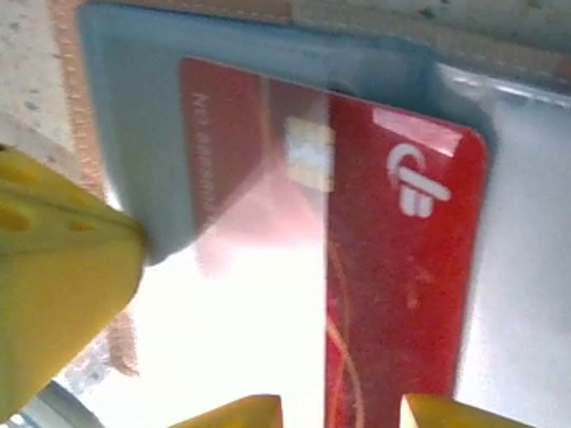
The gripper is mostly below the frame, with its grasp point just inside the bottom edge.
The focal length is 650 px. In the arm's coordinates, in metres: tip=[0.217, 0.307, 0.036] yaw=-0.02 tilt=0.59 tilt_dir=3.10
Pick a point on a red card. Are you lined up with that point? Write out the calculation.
Red card: at (379, 281)
Where the gripper would land: (393, 367)
Offset right in the picture ≈ -0.003 m
Offset up in the picture ≈ 0.015 m
Picture right, in the arm's axes = (cos(yaw), sin(yaw)) = (cos(-0.02), sin(-0.02)) = (1.000, -0.020)
Picture up, in the arm's axes = (-sin(yaw), cos(yaw)) = (0.020, 1.000)
Move = offset right × picture right + offset up × picture up = -0.003 × (1.000, -0.020) + 0.015 × (0.020, 1.000) = (-0.003, 0.015) m
Goal = tip + move = (0.217, 0.307) + (-0.003, 0.015) = (0.214, 0.322) m
Length of the move = √((-0.003)² + 0.015²) = 0.015 m
Lined up (within 0.02 m)? 0.015 < 0.02, so yes
